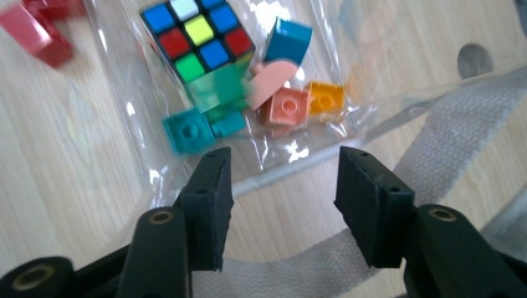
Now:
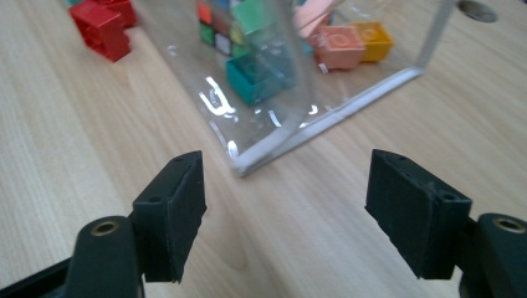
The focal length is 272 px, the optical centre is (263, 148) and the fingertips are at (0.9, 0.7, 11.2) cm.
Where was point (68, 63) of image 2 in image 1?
[8, 68]
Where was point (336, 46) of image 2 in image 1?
[280, 116]
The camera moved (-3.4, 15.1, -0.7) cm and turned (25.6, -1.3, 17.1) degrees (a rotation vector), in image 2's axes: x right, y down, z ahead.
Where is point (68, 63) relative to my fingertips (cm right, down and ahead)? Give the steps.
Match in image 1: (8, 68)
Lens distortion: small
With the camera's turn undone = (8, 68) rotated by (-25.6, 1.3, -17.1) degrees = (17, 269)
Parallax in y = 269 - 63 = 206 px
Pixels from centre = 269 - 148 = 121 px
Depth = (focal length · move down - pixels from centre · move ahead) / parallax = (272 · 15.1 - 121 · (-0.7)) / 206 = (4107.2 - (-84.7)) / 206 = 4191.9 / 206 = 20.3 cm
Right of the camera ≈ -14.7 cm
Down from the camera ≈ -6.4 cm
From the fingertips = (right, down, depth) - fingertips = (-14.7, -6.4, 20.3) - (0.9, 0.7, 11.2) = (-15.6, -7.1, 9.1) cm
Would the fingertips close on that exact spot? no
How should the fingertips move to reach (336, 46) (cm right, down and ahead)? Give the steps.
Match in image 1: (280, 116)
Lens distortion: small
With the camera's turn undone = (280, 116) rotated by (-25.6, 1.3, -17.1) degrees = (295, 234)
Parallax in y = 234 - 46 = 188 px
Pixels from centre = 234 - 148 = 86 px
Depth = (focal length · move down - pixels from centre · move ahead) / parallax = (272 · 15.1 - 86 · (-0.7)) / 188 = (4107.2 - (-60.2)) / 188 = 4167.4 / 188 = 22.2 cm
Right of the camera = (x - centre x) · depth / focal length = (336 - 263) · 22.2 / 272 = 6.0 cm
Down from the camera = (y - centre y) · depth / focal length = (46 - 148) · 22.2 / 272 = -8.3 cm
From the fingertips = (right, down, depth) - fingertips = (6.0, -8.3, 22.2) - (0.9, 0.7, 11.2) = (5.1, -9.0, 11.0) cm
Would the fingertips close on that exact spot? no
